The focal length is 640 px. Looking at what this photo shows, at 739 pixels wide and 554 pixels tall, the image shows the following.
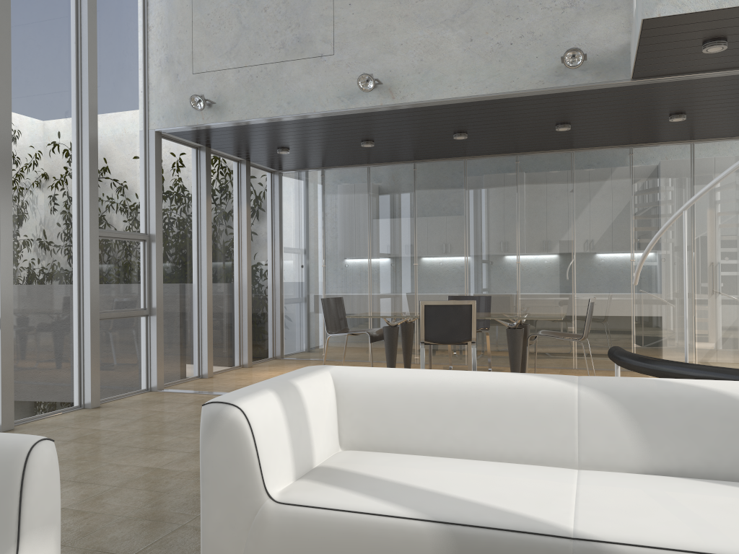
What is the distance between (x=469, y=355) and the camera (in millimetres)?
6709

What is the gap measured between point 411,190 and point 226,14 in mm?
3279

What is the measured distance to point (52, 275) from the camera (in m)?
5.46

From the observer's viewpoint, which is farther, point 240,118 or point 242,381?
point 242,381

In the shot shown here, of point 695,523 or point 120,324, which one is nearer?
point 695,523

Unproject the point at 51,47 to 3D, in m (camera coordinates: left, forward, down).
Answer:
(2.72, 5.48, -1.97)

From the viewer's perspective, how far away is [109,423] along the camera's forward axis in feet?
16.8

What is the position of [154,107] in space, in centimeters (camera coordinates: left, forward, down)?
(222, 659, -175)

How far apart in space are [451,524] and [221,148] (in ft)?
20.8

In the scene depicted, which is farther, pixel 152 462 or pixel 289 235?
pixel 289 235

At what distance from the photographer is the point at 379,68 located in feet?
18.9

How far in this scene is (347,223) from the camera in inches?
348

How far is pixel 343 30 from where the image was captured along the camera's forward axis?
5893 millimetres

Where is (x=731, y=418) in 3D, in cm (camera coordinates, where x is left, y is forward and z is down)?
(-134, 237, 52)

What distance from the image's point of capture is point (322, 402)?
2.79 metres

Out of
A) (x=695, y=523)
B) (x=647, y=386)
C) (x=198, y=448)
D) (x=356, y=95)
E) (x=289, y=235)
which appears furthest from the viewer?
(x=289, y=235)

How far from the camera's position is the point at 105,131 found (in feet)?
19.9

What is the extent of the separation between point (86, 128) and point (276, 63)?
1829mm

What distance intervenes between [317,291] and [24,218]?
14.3 feet

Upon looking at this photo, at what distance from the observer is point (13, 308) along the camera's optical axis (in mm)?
4959

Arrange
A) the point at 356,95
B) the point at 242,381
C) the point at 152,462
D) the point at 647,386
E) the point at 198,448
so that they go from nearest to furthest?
the point at 647,386
the point at 152,462
the point at 198,448
the point at 356,95
the point at 242,381

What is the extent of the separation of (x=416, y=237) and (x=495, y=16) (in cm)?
352

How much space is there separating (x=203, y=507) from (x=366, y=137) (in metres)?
5.33
